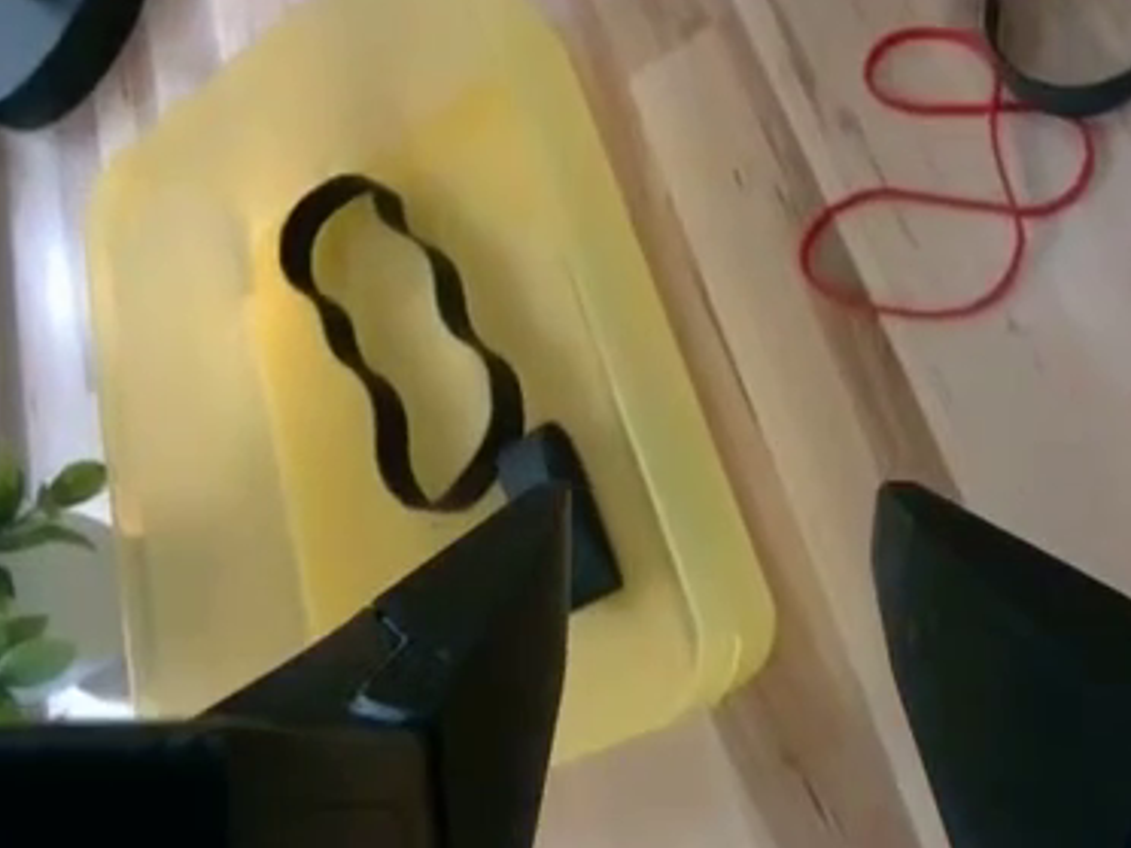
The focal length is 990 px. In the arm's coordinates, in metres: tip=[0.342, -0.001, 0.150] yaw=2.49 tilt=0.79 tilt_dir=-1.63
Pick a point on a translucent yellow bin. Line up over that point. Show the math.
Translucent yellow bin: at (405, 86)
Going straight down, the gripper lands at: (1016, 598)
Offset right in the image ~ -0.190 m
Offset up in the image ~ 0.188 m
Image right, in the arm's axes = (cos(yaw), sin(yaw)) = (cos(2.49), sin(2.49)) = (-0.795, 0.606)
Image up, in the arm's axes = (-sin(yaw), cos(yaw)) = (-0.606, -0.795)
Move = offset right * image right + offset up * image up = -0.190 * (-0.795, 0.606) + 0.188 * (-0.606, -0.795) = (0.037, -0.265) m
Goal = tip + move = (0.342, -0.001) + (0.037, -0.265) = (0.379, -0.266) m
Distance to move = sqrt(0.037**2 + (-0.265)**2) = 0.268 m
Lined up before moving (within 0.02 m)? 0.268 >= 0.02, so no
